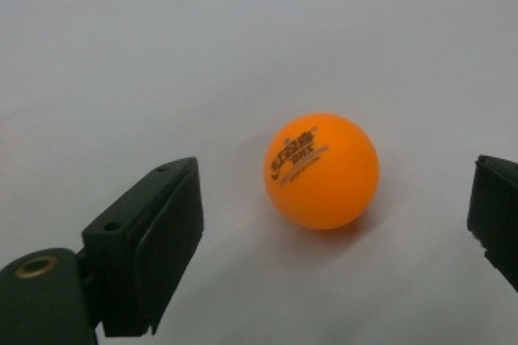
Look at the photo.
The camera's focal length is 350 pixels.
* **the orange ball distance from lens (centimetres):** 10.5
* **true width of the orange ball (centimetres):** 3.8
